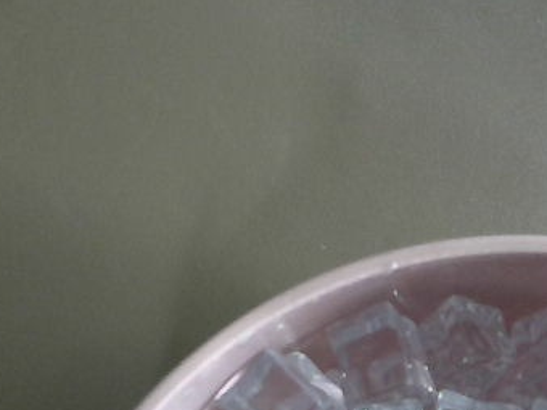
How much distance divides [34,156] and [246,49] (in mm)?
78

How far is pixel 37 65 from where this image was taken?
0.254 m

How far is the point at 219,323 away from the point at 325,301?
0.301 ft

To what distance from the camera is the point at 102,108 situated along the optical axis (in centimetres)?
25.2

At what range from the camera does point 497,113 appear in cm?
24.6

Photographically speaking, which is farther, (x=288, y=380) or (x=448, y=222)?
(x=448, y=222)

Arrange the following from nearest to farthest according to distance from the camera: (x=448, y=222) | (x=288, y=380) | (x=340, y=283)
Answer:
(x=340, y=283) → (x=288, y=380) → (x=448, y=222)

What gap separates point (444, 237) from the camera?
9.63 inches

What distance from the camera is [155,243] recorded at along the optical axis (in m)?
0.248

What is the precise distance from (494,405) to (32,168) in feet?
0.535

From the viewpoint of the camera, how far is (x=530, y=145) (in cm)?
24.5

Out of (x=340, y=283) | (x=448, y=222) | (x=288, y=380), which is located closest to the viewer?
(x=340, y=283)

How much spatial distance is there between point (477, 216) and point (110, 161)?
0.402 ft

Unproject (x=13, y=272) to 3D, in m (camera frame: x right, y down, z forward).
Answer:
(-0.084, 0.022, 0.250)

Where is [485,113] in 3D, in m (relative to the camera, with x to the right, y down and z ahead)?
(0.071, -0.031, 0.246)

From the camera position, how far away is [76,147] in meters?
0.251

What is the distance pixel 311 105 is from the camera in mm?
249

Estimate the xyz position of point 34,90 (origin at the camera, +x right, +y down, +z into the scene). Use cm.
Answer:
(-7.7, -3.7, 25.3)

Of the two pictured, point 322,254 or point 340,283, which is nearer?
point 340,283

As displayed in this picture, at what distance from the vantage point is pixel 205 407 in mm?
189

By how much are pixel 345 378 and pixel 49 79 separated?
0.455ft

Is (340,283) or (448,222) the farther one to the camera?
(448,222)

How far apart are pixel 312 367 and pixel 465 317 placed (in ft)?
0.144
